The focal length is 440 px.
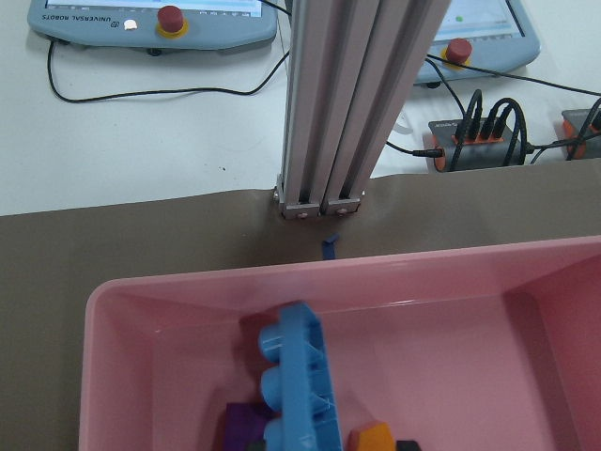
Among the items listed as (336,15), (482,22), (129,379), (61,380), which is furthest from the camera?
(482,22)

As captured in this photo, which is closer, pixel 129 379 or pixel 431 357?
pixel 129 379

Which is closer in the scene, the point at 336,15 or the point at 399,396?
the point at 336,15

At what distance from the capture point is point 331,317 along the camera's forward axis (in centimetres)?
33.5

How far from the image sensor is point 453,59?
531 mm

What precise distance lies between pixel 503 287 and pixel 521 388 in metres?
0.076

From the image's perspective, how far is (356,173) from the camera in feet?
1.019

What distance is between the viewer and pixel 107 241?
34.5 centimetres

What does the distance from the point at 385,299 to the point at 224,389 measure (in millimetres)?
133

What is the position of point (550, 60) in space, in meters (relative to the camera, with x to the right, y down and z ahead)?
(0.345, -0.231, 0.600)

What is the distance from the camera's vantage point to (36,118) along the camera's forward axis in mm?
503

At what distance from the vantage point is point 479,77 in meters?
0.574

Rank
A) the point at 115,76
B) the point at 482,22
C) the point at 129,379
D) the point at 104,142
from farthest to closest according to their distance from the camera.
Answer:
1. the point at 482,22
2. the point at 115,76
3. the point at 104,142
4. the point at 129,379

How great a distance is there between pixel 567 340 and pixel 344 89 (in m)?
0.256

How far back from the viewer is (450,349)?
1.088ft

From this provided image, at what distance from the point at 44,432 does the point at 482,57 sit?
1.955 ft

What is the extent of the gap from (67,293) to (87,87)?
0.304 meters

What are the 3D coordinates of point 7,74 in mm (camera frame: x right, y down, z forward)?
(-353, -185, 523)

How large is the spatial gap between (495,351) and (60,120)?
1.671 ft

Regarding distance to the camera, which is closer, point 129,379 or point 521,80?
point 129,379

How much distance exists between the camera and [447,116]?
0.546 m

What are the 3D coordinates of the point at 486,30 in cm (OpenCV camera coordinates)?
(24.4, -26.0, 57.3)

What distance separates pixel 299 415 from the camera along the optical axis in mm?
232
